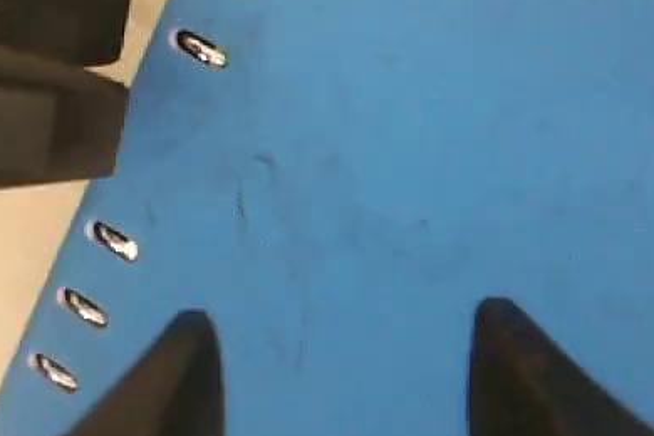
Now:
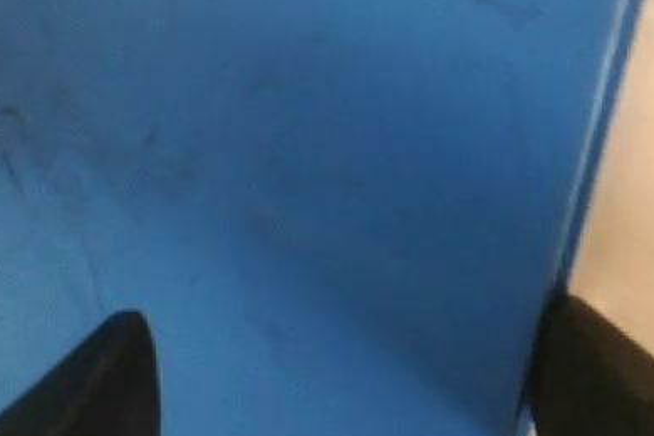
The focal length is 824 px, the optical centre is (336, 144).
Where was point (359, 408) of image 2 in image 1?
out of view
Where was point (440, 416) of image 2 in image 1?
out of view
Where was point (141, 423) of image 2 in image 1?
on the gripper
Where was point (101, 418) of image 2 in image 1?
on the gripper
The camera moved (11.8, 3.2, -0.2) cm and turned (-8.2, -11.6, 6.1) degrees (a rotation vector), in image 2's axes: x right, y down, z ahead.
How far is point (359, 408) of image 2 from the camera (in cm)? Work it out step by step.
Same point in image 1: out of view, so can't triangulate
Depth ≈ 13.1 cm
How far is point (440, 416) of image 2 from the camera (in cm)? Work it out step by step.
Same point in image 1: out of view, so can't triangulate
Depth ≈ 12.5 cm
